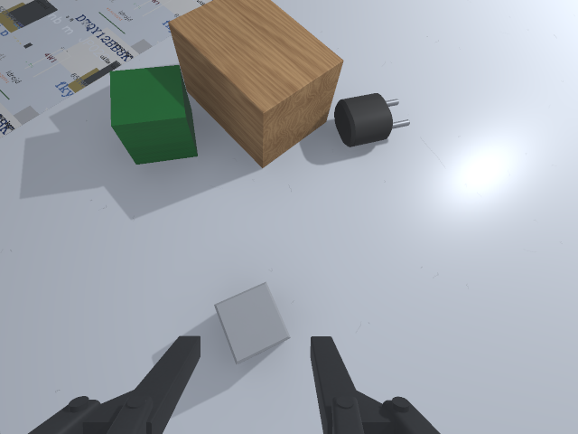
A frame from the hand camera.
Input: What depth would a depth sensor at the camera report for pixel (564, 251)? A rough figure will do.
Output: 0.22m
Input: What's the depth to the plug at (365, 119)? A rough figure will do.
Output: 0.22m
Input: From this vantage point, how far off is the block at (251, 322)? A rough figure will do.
Output: 0.16m
